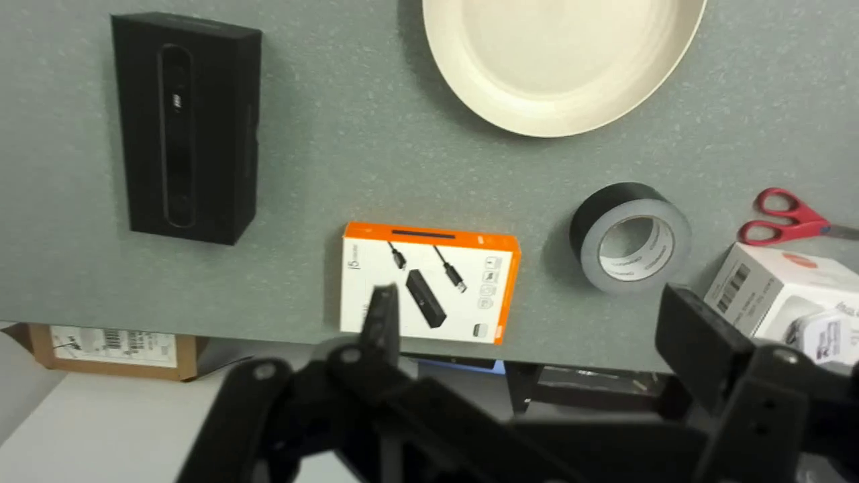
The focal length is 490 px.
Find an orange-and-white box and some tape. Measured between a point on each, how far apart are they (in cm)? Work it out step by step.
Orange-and-white box: pixel (451, 269), depth ≈ 54.8 cm
Tape: pixel (631, 232), depth ≈ 58.2 cm
Offset in the image plane ≈ 21.7 cm
Depth offset = 58.2 - 54.8 = 3.4 cm
Straight-line distance = sqrt(offset in the image plane^2 + depth offset^2) = sqrt(21.7^2 + 3.4^2) = 22.0 cm
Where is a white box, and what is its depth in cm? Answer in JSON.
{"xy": [776, 286], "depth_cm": 52.7}
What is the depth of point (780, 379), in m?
0.107
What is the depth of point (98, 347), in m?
0.856
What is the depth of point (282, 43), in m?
0.485
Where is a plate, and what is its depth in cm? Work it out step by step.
Location: (553, 64)
Opposite edges: (439, 68), (673, 68)
Size in the image = 673 - 439 = 234 px
Real size ≈ 22.0 cm
Depth = focal length * real size / size in the image = 490 * 22.0 / 234 = 46.1 cm
